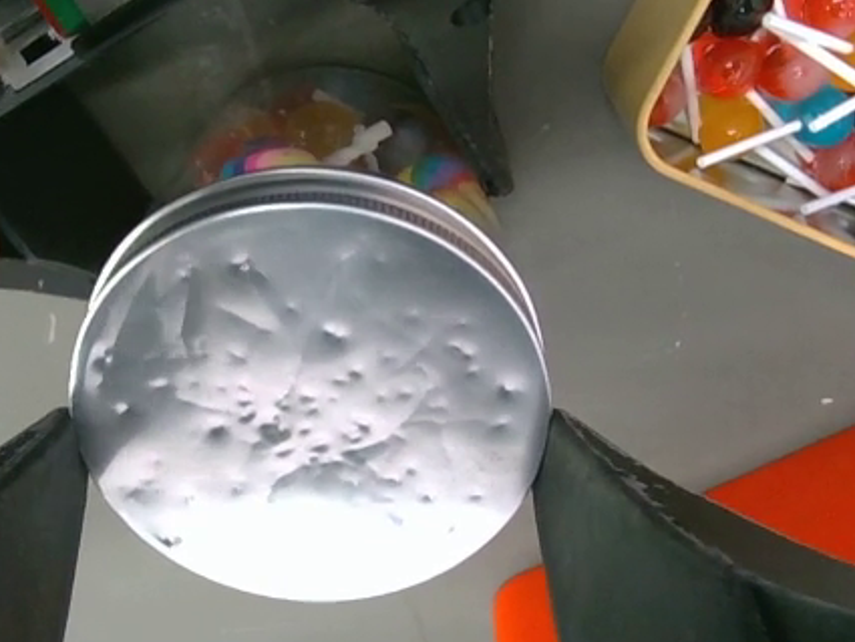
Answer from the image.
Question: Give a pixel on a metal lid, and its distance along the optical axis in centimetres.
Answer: (x=304, y=379), 13 cm

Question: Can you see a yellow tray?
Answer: Yes.

